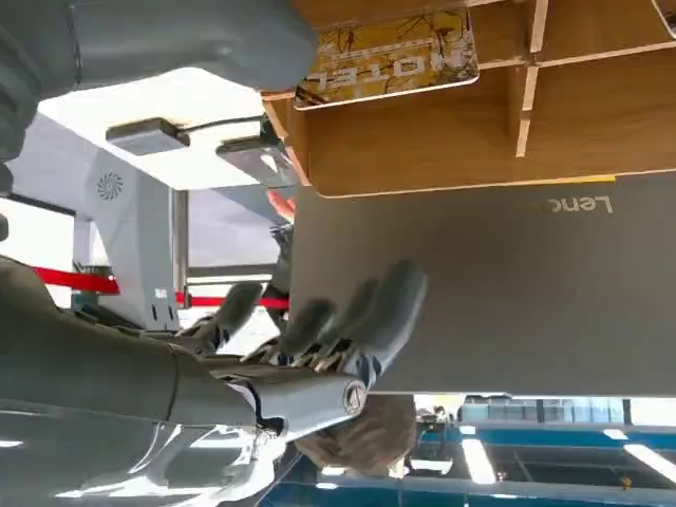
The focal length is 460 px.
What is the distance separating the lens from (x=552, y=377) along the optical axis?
10.25 inches

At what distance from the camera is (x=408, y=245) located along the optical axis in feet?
1.01

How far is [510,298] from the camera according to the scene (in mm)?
284

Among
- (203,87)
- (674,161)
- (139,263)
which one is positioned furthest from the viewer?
(139,263)

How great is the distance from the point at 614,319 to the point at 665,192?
9.7 cm

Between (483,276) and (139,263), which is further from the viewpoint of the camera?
(139,263)

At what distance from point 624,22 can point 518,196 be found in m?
0.16

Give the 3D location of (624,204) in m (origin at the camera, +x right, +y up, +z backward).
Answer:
(0.184, 0.032, -0.300)

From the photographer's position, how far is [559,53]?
0.520 ft

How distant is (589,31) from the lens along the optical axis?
0.521 feet

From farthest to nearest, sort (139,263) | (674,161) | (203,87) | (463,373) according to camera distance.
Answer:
(139,263), (203,87), (463,373), (674,161)

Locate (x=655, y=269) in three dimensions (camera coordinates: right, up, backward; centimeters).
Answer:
(19.0, -1.0, -28.0)

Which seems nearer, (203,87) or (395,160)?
(395,160)

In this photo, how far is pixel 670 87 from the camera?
19.9cm

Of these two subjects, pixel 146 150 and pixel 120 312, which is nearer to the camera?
pixel 146 150

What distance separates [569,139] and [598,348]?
0.13 m

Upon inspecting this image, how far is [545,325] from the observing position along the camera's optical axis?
27.4 centimetres

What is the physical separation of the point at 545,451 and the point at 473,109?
539.2 centimetres

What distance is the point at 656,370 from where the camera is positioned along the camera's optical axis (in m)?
0.26

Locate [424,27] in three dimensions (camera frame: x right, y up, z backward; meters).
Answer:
(0.027, 0.071, -0.144)

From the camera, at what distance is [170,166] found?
0.57m

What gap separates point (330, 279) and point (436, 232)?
7.8 cm

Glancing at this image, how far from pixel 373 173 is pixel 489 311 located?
0.402 ft
